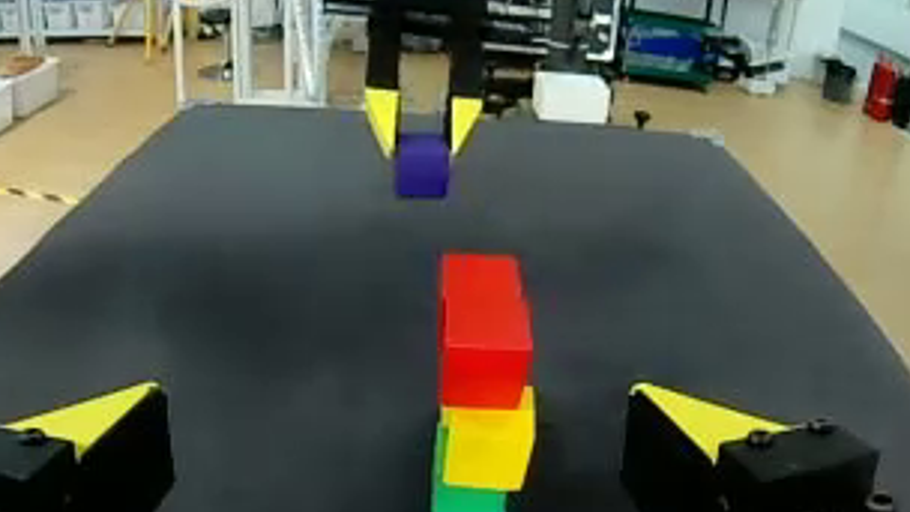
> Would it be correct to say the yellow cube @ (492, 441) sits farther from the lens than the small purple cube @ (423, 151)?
no
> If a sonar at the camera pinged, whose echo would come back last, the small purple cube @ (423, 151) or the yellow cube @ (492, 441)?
the small purple cube
